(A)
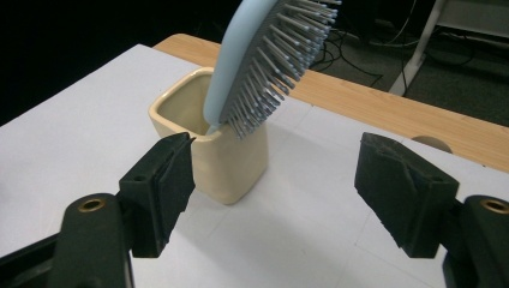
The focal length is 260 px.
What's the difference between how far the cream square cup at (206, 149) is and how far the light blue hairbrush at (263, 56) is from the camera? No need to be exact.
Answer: Measured from the camera, the cream square cup at (206, 149) sits behind the light blue hairbrush at (263, 56) by 7 cm.
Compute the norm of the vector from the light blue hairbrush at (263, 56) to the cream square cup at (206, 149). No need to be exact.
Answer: The distance of the light blue hairbrush at (263, 56) from the cream square cup at (206, 149) is about 9 cm.
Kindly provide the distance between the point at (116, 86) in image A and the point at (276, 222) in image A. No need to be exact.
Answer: The point at (276, 222) in image A lies at a distance from the point at (116, 86) in image A of about 36 cm.
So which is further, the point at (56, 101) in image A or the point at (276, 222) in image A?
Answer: Between the point at (56, 101) in image A and the point at (276, 222) in image A, the more distant from the lens is the point at (56, 101) in image A.
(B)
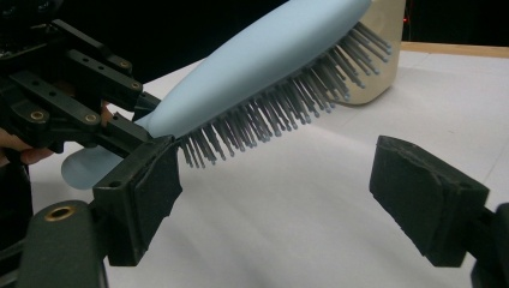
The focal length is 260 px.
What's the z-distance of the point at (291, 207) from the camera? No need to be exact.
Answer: The distance from the camera to the point at (291, 207) comes out to 20 cm.
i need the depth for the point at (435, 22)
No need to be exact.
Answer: Seen from the camera, the point at (435, 22) lies at a depth of 146 cm.
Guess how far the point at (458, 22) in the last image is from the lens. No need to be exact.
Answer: The distance from the camera to the point at (458, 22) in the last image is 134 cm.
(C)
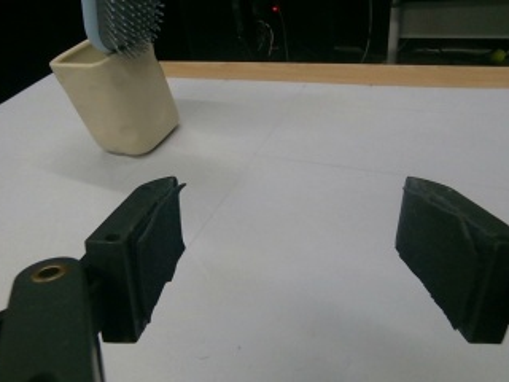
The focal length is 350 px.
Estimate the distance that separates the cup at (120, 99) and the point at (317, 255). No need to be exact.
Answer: The direct distance between the cup at (120, 99) and the point at (317, 255) works out to 24 cm.
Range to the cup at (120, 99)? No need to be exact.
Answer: The cup at (120, 99) appears at a camera distance of 33 cm.
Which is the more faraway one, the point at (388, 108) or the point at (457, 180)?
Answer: Between the point at (388, 108) and the point at (457, 180), the greater distance from the camera belongs to the point at (388, 108).
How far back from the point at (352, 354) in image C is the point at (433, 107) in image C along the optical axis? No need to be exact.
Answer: From the viewpoint, the point at (433, 107) in image C is farther than the point at (352, 354) in image C by approximately 15 cm.
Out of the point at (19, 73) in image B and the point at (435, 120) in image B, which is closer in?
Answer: Between the point at (19, 73) in image B and the point at (435, 120) in image B, the one more in the foreground is the point at (19, 73) in image B.
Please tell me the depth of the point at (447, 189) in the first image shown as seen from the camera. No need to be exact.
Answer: The point at (447, 189) in the first image shown appears at a camera distance of 7 cm.
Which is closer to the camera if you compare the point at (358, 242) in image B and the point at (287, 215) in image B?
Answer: Between the point at (358, 242) in image B and the point at (287, 215) in image B, the one that comes first in depth is the point at (358, 242) in image B.
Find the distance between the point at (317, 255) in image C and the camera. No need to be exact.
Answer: The camera sees the point at (317, 255) in image C at a depth of 24 cm.
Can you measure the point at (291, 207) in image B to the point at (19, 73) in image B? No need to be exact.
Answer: Measured point to point, the point at (291, 207) in image B and the point at (19, 73) in image B are 18 cm apart.
